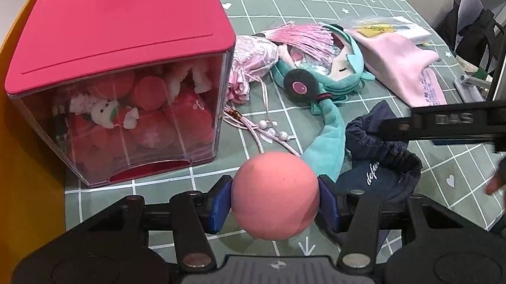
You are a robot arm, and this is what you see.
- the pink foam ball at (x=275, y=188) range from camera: 4.6 in
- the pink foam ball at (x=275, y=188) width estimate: 1.6 in
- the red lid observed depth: 4.4 in
